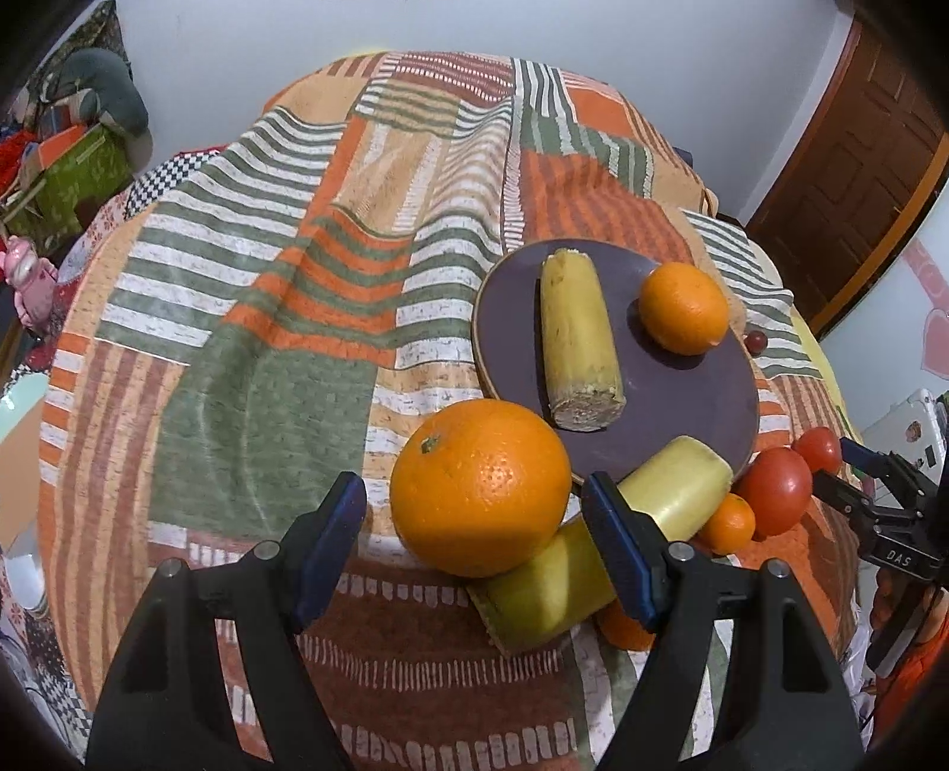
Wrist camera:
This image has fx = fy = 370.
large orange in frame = yes
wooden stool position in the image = no wooden stool in this image
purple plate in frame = yes
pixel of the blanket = (250, 356)
